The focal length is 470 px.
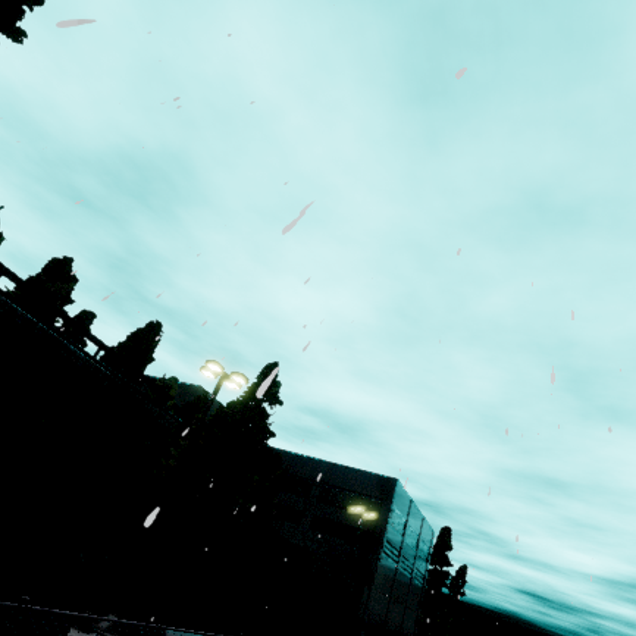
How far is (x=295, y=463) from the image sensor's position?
56350 mm

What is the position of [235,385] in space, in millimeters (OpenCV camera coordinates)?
(-3823, 3184, 23192)

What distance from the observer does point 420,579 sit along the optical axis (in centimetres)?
6520

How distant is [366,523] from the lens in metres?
50.0

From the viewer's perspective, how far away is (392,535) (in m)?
52.0

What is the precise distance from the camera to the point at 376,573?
1868 inches

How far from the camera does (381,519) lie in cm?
4949

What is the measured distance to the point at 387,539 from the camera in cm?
5021

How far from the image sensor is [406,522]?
56074 millimetres

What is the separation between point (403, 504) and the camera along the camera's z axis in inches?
2147

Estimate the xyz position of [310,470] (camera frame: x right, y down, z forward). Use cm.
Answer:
(-55, 1713, 5522)

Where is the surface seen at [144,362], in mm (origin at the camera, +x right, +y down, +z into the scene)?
(-12497, 3137, 35697)
